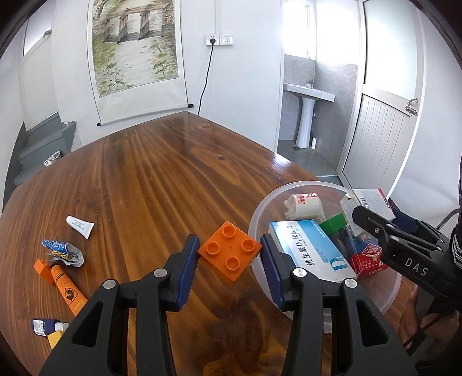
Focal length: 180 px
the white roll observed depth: 221 mm
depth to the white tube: 218 mm
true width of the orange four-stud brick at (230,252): 30 mm
